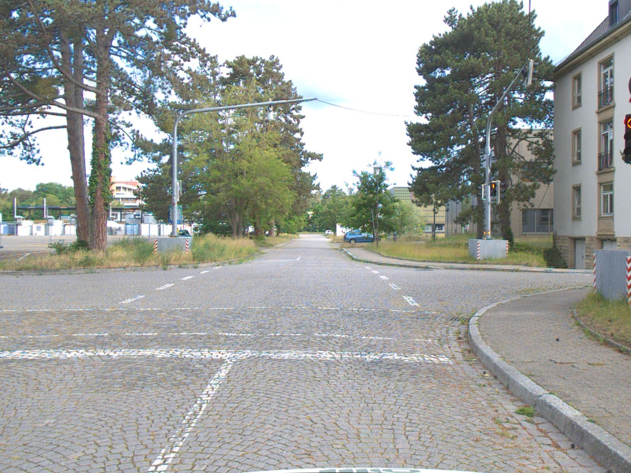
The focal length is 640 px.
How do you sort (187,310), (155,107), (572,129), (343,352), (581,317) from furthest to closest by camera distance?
(572,129) > (155,107) > (187,310) > (581,317) > (343,352)

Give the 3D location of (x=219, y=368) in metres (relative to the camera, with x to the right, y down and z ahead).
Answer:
(-1.09, 1.42, 7.24)

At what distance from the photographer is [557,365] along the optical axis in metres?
6.92

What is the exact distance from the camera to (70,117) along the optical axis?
2823 centimetres

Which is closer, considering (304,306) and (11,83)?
(304,306)

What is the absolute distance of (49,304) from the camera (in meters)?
13.4

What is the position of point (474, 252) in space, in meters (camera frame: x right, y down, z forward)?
(7.28, 0.71, 28.95)

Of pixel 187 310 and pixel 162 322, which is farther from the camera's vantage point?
pixel 187 310

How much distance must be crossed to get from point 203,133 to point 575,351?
2217 inches

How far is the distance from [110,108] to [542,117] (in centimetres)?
2605

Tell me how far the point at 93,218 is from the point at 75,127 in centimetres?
392

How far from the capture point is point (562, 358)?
282 inches

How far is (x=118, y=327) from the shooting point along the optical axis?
10.2m

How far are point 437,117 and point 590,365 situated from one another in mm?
38212

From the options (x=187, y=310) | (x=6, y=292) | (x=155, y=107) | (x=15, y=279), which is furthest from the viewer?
(x=155, y=107)

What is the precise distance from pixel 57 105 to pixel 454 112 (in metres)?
30.2

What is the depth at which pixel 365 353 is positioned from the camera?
323 inches

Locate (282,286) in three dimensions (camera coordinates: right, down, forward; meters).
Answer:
(-0.88, 1.25, 16.86)

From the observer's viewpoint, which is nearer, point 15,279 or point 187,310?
point 187,310

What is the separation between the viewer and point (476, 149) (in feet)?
154

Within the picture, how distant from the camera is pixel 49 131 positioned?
2955 centimetres

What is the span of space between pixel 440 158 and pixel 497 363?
118ft

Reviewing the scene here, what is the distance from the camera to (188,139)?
5712 centimetres
